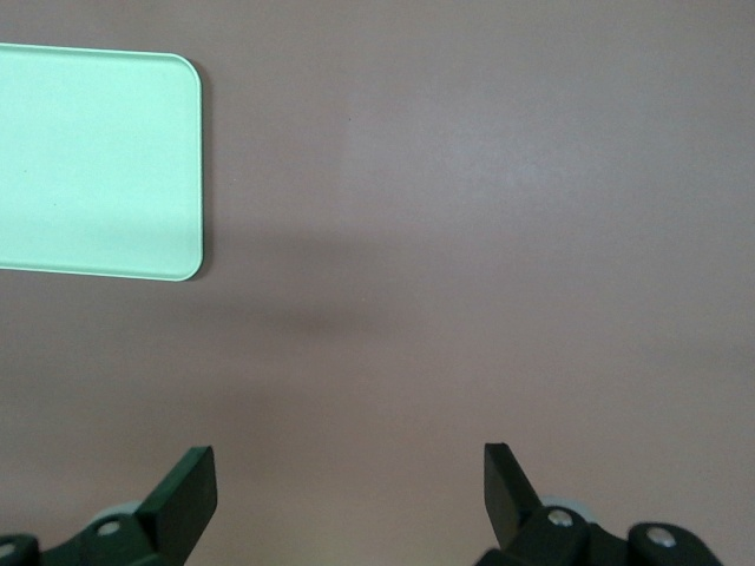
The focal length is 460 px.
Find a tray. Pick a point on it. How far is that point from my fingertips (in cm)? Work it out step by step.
Where the fingertips would meet: pixel (350, 451), depth ≈ 16.4 cm
Tray: pixel (100, 126), depth ≈ 54.4 cm
Forward = object depth − fingertip depth = 54.4 − 16.4 = 38.0 cm
Right of the fingertips ≈ -32.5 cm
Down from the fingertips ≈ -25.0 cm
Total distance = √(forward² + right² + down²) = √(38.0² + (-32.5)² + (-25.0)²) = 55.9 cm
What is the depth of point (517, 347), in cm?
57.5
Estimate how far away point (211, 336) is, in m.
0.592
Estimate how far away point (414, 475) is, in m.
0.616
